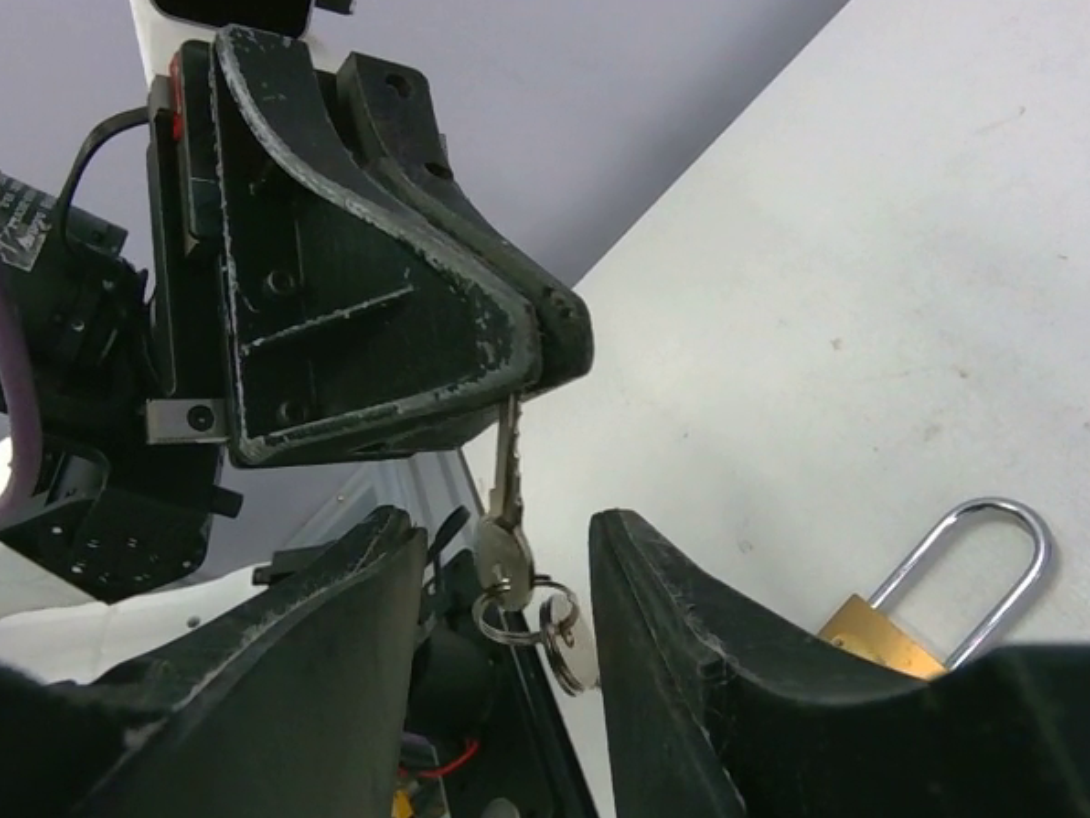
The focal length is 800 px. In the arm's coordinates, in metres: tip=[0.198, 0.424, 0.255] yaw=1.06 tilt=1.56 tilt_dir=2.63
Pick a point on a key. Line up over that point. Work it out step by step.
Key: at (505, 564)
Spot straight below the gripper: (503, 522)
Gap right in the image ≈ -0.001 m
Gap up in the image ≈ -0.009 m
Image right, in the arm's axes = (cos(yaw), sin(yaw)) = (cos(1.06), sin(1.06)) = (0.489, 0.872)
Image up, in the arm's axes = (-sin(yaw), cos(yaw)) = (-0.872, 0.489)
Move = gap right × image right + gap up × image up = -0.001 × (0.489, 0.872) + (-0.009) × (-0.872, 0.489) = (0.007, -0.005) m
Target = tip + move = (0.198, 0.424) + (0.007, -0.005) = (0.205, 0.419) m
Length of the move = √(0.007² + (-0.005)²) = 0.009 m
Lined up before the move (within 0.02 m)? 0.009 < 0.02, so yes
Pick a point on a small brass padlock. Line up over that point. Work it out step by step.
Small brass padlock: at (862, 632)
Spot straight below the gripper: (503, 522)
Gap right in the image ≈ -0.016 m (as if seen from straight overhead; perspective puts the point's pixel right of the landing spot)
Gap up in the image ≈ 0.063 m (as if seen from straight overhead; perspective puts the point's pixel below the landing spot)
Image right, in the arm's axes = (cos(yaw), sin(yaw)) = (cos(1.06), sin(1.06)) = (0.489, 0.872)
Image up, in the arm's axes = (-sin(yaw), cos(yaw)) = (-0.872, 0.489)
Move = gap right × image right + gap up × image up = -0.016 × (0.489, 0.872) + 0.063 × (-0.872, 0.489) = (-0.063, 0.017) m
Target = tip + move = (0.198, 0.424) + (-0.063, 0.017) = (0.135, 0.441) m
Length of the move = √((-0.063)² + 0.017²) = 0.065 m
Lined up before the move (within 0.02 m)? 0.065 ≥ 0.02, so no
